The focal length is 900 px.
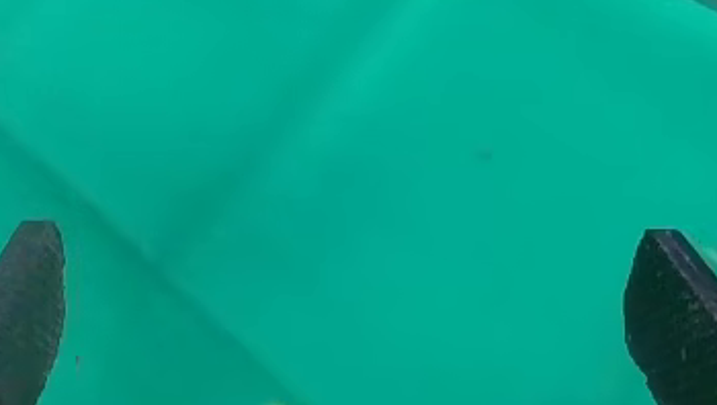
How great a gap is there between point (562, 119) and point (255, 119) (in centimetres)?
19.5

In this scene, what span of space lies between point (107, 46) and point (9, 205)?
13.6 centimetres

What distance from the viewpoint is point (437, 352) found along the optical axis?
1.649 feet

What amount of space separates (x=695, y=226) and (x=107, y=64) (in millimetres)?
407

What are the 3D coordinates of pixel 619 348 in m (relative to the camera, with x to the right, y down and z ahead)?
(0.135, 0.076, 0.474)

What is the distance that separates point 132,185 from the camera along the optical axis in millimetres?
598

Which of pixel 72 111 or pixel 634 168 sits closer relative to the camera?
pixel 634 168

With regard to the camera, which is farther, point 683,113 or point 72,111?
point 72,111

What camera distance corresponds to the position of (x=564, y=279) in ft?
1.62

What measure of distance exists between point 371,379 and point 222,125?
0.650ft

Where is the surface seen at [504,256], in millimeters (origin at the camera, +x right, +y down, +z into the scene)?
(81, 30, 507)

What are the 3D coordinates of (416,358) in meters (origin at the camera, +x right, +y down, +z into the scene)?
(0.032, 0.088, 0.505)

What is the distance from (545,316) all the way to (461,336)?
0.05 meters

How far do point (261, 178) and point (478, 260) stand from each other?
0.15 metres

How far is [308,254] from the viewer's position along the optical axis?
54.3 cm

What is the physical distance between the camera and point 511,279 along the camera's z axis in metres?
0.50

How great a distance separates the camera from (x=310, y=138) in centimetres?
56.8

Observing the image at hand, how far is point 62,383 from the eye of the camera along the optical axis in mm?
564

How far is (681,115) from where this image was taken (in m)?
0.50

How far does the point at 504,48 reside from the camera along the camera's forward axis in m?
0.55
